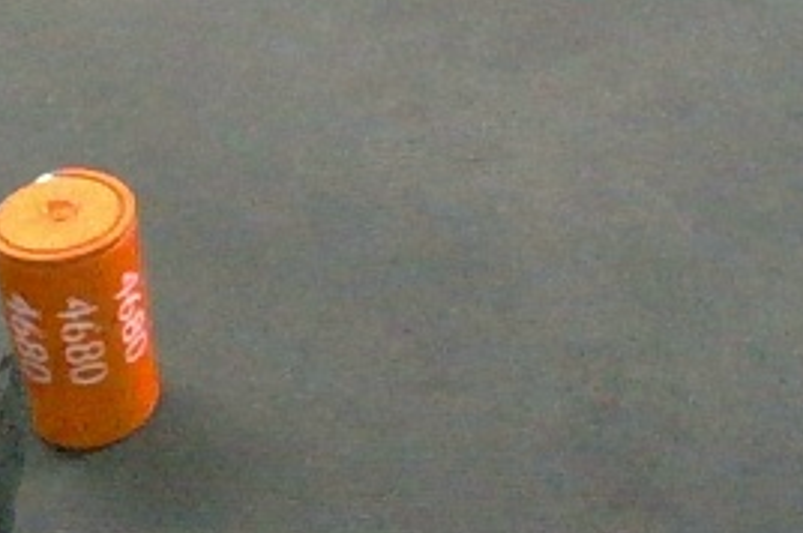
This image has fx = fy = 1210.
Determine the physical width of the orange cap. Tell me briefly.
For the orange cap, the width is 44mm.
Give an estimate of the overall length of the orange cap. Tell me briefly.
The estimate for the length of the orange cap is 89mm.
